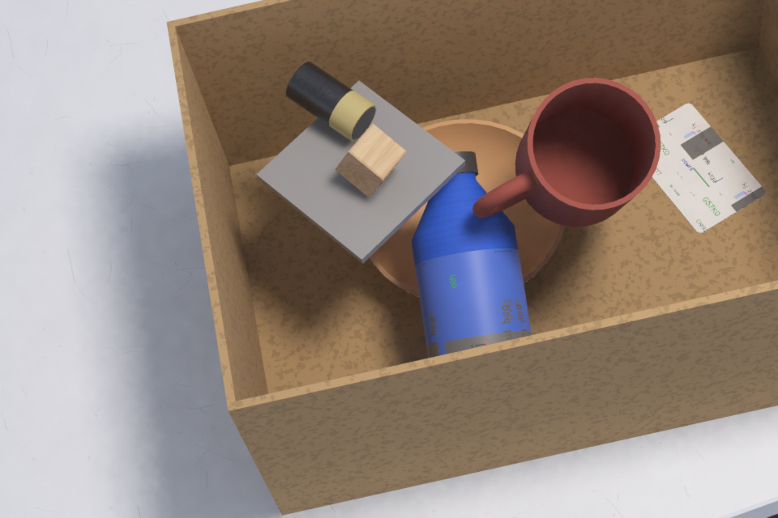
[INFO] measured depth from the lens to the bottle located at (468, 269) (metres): 1.03
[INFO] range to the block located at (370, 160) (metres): 1.02
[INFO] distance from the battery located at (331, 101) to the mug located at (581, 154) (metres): 0.16
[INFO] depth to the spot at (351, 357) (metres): 1.13
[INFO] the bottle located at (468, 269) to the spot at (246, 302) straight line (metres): 0.16
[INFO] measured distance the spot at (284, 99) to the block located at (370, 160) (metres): 0.15
